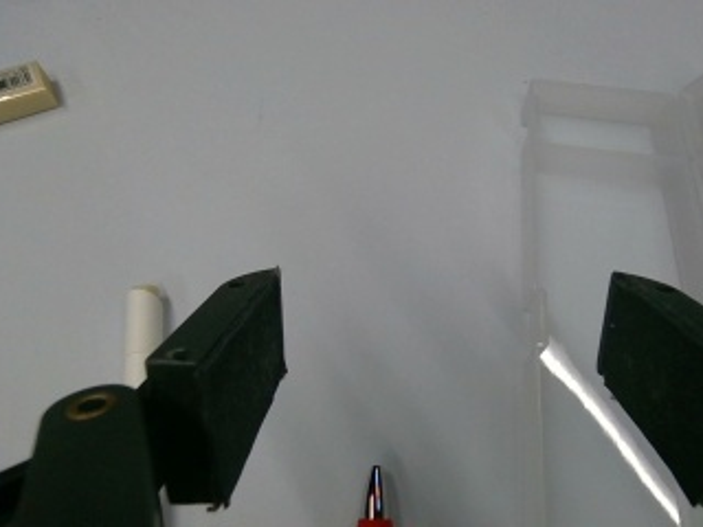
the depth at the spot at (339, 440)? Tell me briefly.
Estimated at 17.1cm.
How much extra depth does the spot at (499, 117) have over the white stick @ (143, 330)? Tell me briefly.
It's 5.8cm farther away.
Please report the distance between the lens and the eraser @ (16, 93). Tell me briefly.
About 24.5cm.
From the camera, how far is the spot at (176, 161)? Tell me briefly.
I'd say 23.7cm.
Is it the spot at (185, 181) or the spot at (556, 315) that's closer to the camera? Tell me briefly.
It's the spot at (556, 315).
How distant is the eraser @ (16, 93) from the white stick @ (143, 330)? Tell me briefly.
Just about 14.9cm.
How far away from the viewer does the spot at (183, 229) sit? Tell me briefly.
Its depth is about 21.8cm.
